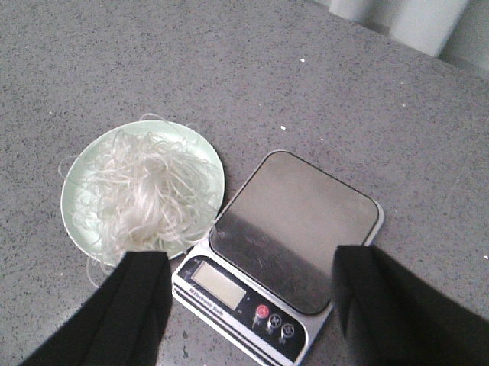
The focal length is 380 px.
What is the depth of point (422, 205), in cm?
43.1
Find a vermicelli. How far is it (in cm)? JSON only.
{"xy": [149, 191], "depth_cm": 37.3}
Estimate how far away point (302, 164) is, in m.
0.42
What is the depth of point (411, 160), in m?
0.46
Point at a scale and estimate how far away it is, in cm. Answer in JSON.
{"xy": [299, 221], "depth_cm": 39.0}
